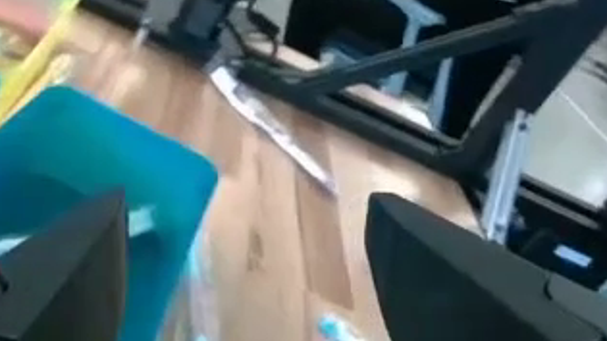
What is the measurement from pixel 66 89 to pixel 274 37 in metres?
0.424

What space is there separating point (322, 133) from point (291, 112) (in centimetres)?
4.1

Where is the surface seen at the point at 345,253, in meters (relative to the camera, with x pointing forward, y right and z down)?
(0.538, 0.032, 0.068)

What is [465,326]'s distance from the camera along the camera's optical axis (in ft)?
0.263

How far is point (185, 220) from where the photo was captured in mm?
392

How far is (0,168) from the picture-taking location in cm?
35.7

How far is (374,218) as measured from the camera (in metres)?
0.103

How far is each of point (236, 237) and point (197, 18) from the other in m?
0.300

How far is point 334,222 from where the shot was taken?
0.564 meters

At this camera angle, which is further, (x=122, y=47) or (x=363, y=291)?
(x=122, y=47)

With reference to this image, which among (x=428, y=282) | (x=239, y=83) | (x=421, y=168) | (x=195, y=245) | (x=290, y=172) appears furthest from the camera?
(x=421, y=168)

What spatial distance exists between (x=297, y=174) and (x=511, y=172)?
263 mm

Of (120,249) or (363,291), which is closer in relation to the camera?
(120,249)

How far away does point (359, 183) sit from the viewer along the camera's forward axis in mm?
654

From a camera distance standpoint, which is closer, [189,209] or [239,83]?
[189,209]

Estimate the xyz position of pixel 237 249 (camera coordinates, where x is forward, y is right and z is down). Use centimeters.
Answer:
(46.3, -4.9, 5.8)

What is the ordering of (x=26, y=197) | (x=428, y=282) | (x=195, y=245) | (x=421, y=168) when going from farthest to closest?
(x=421, y=168) → (x=195, y=245) → (x=26, y=197) → (x=428, y=282)

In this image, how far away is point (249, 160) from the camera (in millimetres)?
576

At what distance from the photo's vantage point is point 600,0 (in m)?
0.673

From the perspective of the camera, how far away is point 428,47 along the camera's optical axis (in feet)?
2.303

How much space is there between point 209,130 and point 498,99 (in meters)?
0.341

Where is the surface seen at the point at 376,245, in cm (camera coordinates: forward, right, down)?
(10.3, 1.1, 1.2)
